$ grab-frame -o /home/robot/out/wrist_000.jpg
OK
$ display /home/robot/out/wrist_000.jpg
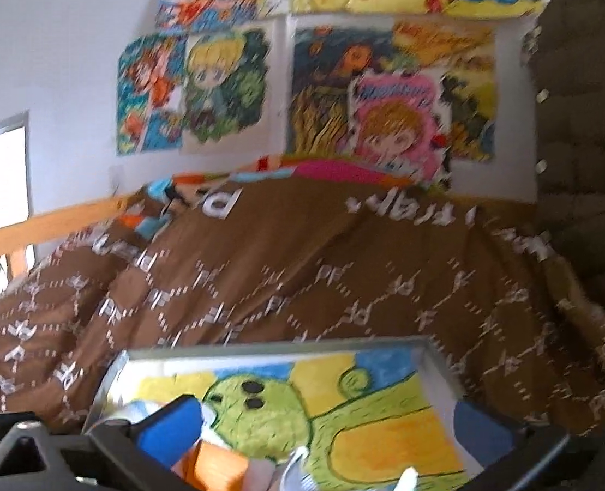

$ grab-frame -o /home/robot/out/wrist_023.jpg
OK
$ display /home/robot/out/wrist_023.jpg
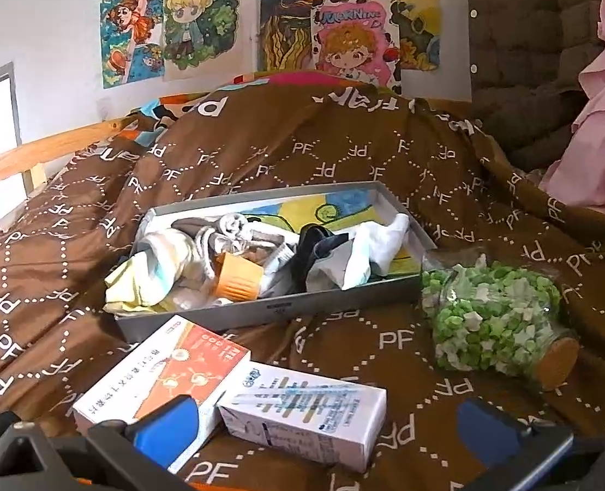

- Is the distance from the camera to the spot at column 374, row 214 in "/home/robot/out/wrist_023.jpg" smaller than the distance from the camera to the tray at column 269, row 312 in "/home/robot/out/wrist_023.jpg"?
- no
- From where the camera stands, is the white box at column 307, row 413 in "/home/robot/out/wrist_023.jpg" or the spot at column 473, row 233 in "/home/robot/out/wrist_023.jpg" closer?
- the white box at column 307, row 413 in "/home/robot/out/wrist_023.jpg"
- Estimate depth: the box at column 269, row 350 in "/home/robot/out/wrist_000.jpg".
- 43.6 centimeters
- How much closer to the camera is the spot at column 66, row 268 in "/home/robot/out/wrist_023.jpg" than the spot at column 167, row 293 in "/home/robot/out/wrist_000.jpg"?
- 9.6 centimeters
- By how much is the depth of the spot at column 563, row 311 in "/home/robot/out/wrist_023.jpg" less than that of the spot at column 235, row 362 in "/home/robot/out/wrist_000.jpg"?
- 12.0 centimeters
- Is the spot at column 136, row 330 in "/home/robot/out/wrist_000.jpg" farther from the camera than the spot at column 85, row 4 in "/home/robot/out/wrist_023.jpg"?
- no
